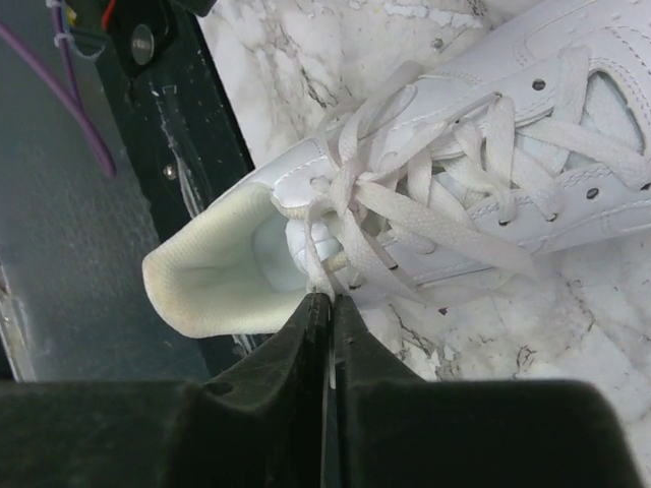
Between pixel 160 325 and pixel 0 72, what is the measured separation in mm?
384

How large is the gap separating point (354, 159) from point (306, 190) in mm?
21

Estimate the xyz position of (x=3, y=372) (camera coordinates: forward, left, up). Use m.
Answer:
(0.792, 0.561, -0.225)

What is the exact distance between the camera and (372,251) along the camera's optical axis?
0.450ft

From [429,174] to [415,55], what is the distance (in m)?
0.122

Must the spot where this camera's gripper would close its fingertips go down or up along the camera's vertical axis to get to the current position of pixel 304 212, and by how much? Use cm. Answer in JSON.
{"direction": "up", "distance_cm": 3.0}

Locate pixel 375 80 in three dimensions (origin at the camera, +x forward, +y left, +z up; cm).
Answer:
(24.6, -2.8, 9.1)

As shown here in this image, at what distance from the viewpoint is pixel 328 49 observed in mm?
261

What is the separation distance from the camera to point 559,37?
0.139m

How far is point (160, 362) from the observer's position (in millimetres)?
422

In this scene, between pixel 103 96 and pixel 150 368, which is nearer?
pixel 103 96

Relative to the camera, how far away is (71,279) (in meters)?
0.508

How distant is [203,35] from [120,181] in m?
0.165

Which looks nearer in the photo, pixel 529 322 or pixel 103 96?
pixel 529 322

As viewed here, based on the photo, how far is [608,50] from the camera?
12.6 cm

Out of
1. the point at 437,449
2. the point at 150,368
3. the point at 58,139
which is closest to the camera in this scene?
the point at 437,449

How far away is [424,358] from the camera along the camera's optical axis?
9.96 inches

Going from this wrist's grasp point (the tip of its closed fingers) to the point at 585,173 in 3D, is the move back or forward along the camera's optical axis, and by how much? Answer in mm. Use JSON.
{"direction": "back", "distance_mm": 26}

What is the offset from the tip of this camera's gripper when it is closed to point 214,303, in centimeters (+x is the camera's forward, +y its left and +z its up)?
(6.0, 5.4, -0.8)

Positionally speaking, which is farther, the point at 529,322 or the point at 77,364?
the point at 77,364

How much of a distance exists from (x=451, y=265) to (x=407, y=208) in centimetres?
2.7

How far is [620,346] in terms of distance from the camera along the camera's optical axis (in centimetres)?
19.1

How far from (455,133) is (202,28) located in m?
0.255

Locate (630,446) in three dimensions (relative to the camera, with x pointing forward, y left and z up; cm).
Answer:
(19.4, -14.1, -9.4)

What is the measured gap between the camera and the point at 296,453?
2.63 inches

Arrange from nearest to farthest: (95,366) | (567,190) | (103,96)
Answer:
(567,190)
(103,96)
(95,366)

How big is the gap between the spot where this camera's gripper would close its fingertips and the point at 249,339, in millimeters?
204
